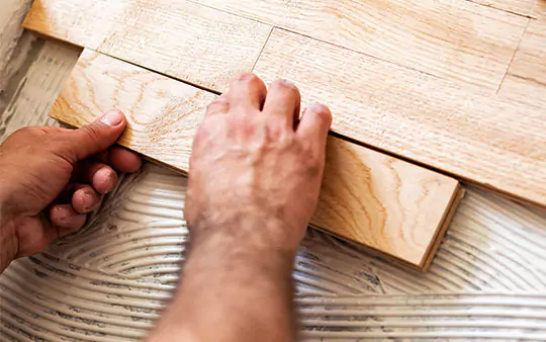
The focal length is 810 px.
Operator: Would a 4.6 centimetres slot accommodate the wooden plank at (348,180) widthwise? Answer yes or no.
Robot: no
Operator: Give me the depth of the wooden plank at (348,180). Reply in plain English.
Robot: In this image, the depth of the wooden plank at (348,180) is roughly 56.8 centimetres.
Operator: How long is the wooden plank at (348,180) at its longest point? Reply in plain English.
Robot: End to end, the wooden plank at (348,180) spans about 28.0 centimetres.
